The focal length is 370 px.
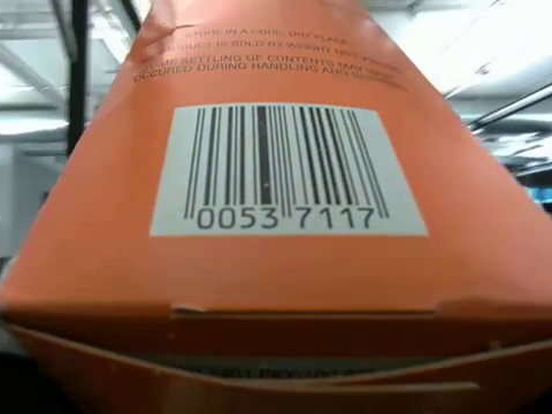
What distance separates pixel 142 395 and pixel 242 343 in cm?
1.7

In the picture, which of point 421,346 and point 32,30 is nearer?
point 421,346

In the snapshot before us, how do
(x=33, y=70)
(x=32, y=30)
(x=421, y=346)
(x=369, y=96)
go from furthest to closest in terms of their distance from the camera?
(x=33, y=70)
(x=32, y=30)
(x=369, y=96)
(x=421, y=346)

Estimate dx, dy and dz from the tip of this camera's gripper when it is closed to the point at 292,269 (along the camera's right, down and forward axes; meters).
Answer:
(0.003, -0.010, -0.055)

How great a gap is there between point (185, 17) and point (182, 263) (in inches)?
3.20

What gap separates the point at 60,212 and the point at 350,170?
0.170 ft

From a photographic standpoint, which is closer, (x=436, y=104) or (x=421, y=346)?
(x=421, y=346)

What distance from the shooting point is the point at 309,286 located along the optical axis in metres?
0.05

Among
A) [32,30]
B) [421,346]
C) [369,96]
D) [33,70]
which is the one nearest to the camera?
[421,346]

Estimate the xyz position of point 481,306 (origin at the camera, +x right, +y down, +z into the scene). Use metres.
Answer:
(0.028, 0.014, 0.054)

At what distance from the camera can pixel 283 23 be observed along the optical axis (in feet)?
0.33

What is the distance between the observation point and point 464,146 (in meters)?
0.08

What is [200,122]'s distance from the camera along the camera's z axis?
7.3cm

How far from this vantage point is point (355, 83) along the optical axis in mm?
87

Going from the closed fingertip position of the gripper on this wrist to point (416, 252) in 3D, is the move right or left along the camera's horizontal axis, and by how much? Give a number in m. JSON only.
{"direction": "right", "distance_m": 0.022}

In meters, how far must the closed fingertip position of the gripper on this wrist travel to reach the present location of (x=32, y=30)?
3.34

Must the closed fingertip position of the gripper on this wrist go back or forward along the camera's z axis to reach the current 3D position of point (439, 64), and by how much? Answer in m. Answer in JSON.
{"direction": "forward", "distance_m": 3.789}

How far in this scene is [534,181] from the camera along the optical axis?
5.17 m

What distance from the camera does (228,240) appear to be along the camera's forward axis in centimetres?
5.6

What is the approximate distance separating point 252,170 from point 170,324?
0.03m

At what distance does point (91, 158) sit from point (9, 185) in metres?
5.32

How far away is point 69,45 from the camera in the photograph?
0.71m

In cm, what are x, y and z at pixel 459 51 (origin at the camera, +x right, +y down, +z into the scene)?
(170.5, -146.0, 366.1)

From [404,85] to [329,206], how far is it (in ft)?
0.15

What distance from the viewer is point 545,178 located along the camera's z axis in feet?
16.81

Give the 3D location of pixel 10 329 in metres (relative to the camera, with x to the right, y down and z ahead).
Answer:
(-0.037, 0.017, 0.048)

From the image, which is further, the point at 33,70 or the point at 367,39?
the point at 33,70
